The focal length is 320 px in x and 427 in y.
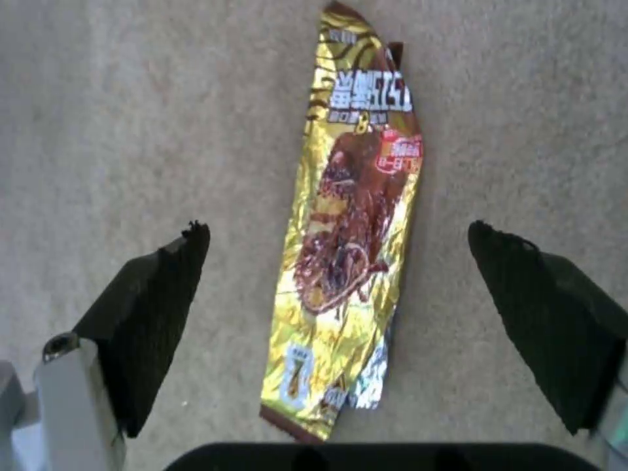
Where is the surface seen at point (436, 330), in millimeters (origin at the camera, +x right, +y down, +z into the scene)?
(70, 40, 182)

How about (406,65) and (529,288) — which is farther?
(406,65)

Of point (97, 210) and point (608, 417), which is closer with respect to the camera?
point (608, 417)

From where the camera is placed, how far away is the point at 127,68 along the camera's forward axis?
255mm

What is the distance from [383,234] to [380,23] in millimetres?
93

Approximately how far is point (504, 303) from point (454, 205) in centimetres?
8.0

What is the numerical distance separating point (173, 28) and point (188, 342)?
0.179 metres

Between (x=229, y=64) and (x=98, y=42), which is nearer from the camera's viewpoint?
(x=229, y=64)

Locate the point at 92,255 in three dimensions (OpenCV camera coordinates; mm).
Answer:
(-195, 12, 278)

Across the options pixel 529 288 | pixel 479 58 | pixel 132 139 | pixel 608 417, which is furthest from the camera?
pixel 132 139

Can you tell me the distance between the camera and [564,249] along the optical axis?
15.9cm

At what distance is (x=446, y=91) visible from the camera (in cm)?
17.5

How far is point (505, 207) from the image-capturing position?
168mm

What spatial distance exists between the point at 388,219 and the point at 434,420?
9.2cm

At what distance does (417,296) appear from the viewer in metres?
0.185

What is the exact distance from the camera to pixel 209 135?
230 mm

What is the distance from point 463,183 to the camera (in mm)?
174

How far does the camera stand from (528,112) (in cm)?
16.2

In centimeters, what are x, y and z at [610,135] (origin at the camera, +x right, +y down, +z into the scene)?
(14.1, -3.6, 15.1)

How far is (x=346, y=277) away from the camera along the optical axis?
0.187m

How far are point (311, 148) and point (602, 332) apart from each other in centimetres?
14.9

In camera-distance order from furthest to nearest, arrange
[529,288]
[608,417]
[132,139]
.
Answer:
[132,139], [529,288], [608,417]

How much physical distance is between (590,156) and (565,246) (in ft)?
0.114
